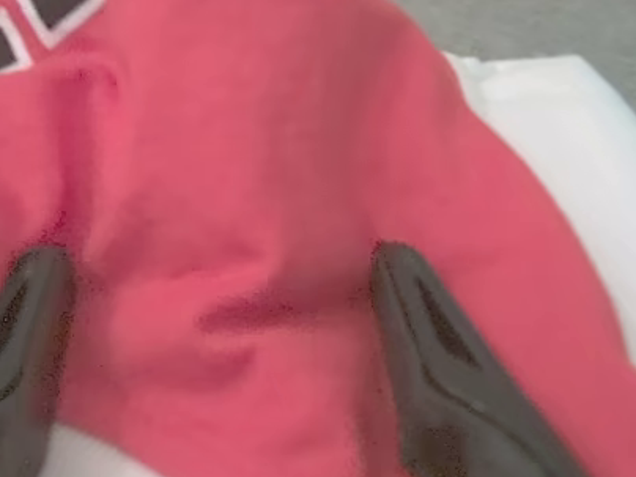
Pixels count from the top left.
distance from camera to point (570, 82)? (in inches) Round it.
~7 inches

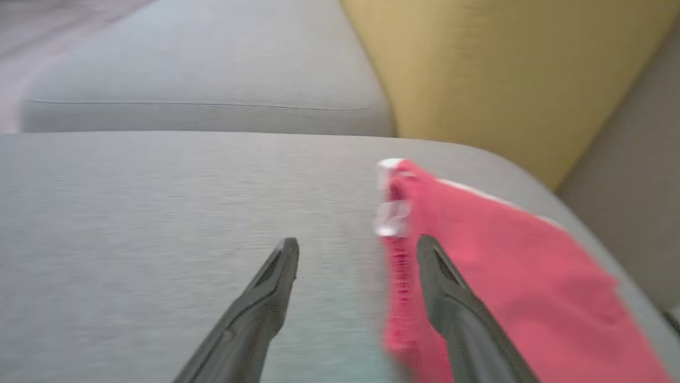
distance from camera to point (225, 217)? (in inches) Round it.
~8 inches

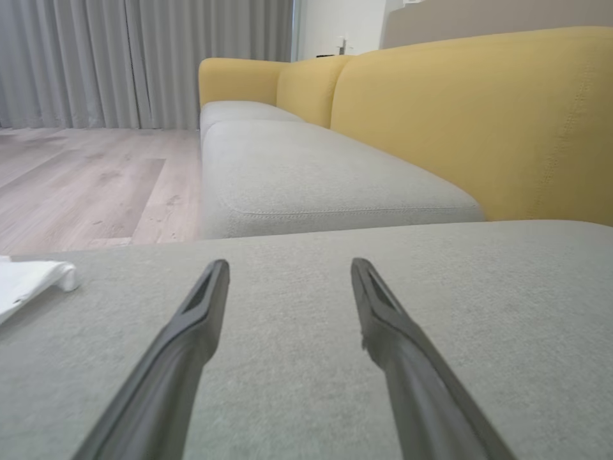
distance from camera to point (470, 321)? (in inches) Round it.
~9 inches

